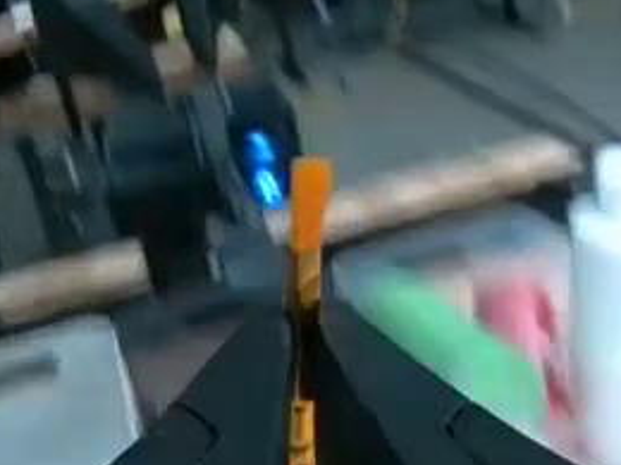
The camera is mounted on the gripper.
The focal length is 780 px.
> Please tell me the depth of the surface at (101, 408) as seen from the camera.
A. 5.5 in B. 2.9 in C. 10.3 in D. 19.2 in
D
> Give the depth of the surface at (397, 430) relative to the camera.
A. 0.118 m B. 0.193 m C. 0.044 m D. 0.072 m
D
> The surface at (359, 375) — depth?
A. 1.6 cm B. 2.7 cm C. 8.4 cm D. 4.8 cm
C
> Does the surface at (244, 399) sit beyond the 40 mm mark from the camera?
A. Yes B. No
A
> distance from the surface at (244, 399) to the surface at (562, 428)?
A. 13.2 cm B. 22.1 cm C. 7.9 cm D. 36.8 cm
D
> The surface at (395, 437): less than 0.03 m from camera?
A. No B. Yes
A
